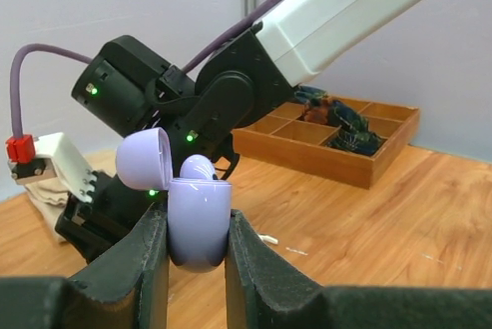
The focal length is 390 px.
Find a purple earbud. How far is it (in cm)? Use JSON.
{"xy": [200, 197], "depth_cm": 11.5}
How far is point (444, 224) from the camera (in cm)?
48.4
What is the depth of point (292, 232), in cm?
49.2
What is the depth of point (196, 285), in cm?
42.0
